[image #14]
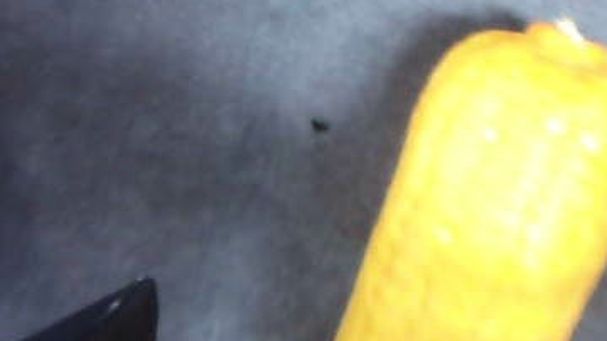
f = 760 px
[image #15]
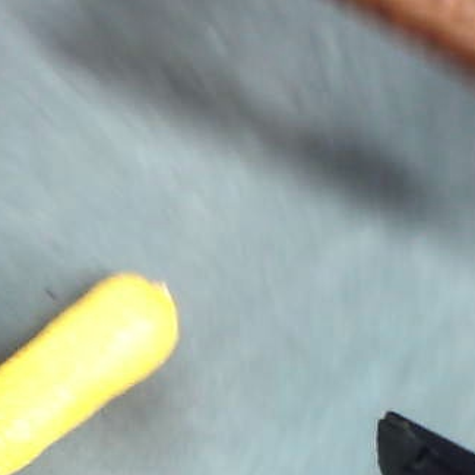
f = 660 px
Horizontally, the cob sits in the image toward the left.
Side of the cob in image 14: right.
